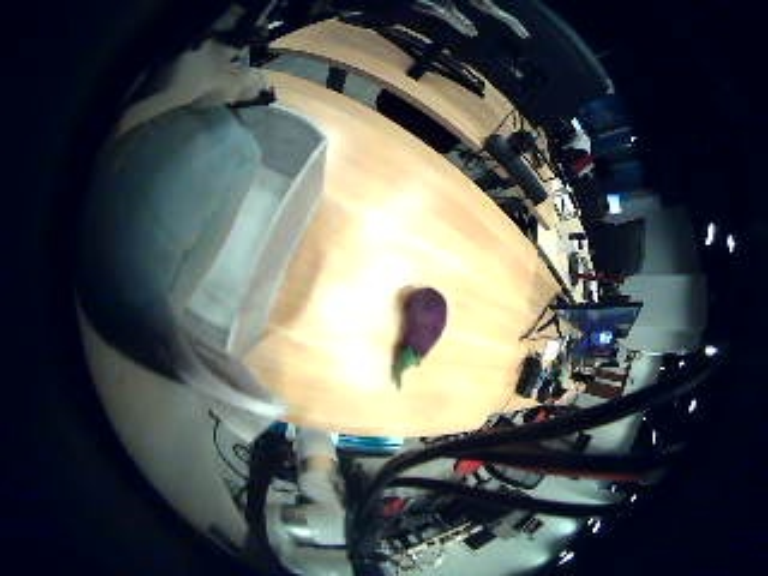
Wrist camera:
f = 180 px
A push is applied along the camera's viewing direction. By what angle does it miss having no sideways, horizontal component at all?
19°
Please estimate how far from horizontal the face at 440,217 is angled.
0°
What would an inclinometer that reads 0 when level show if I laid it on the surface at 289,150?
85°
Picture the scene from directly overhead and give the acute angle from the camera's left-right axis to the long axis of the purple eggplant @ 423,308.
84°
